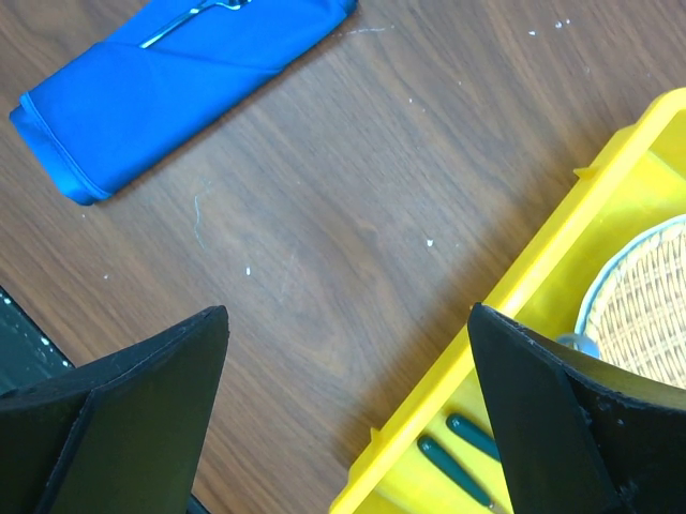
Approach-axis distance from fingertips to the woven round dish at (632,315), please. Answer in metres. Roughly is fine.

0.08 metres

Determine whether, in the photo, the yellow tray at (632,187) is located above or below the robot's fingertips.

Above

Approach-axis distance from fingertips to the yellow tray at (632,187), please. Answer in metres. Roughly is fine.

0.16 metres

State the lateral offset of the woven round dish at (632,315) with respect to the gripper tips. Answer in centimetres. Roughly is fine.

Right: 20 centimetres

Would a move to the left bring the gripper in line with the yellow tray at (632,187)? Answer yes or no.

No

